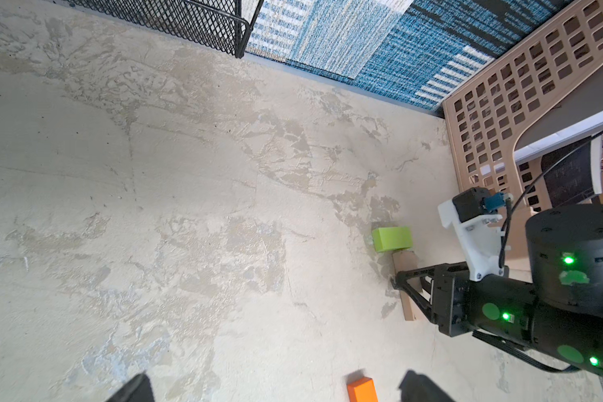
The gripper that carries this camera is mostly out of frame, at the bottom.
Q1. If we only count the gripper's forward direction, how far is the short lime green block at pixel (392, 238) from the fingertips?
A1. 27.4 centimeters

Q2. Horizontal alignment with the short lime green block at pixel (392, 238) requires moving which way, left or right?
A2. right

